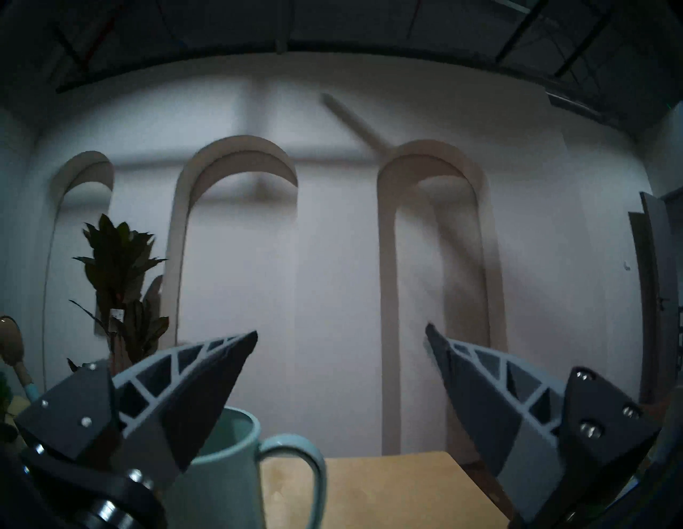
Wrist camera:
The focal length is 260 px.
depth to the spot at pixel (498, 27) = 7ft.
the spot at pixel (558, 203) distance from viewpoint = 6ft.
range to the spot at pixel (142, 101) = 6ft.
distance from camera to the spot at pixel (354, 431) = 4ft.
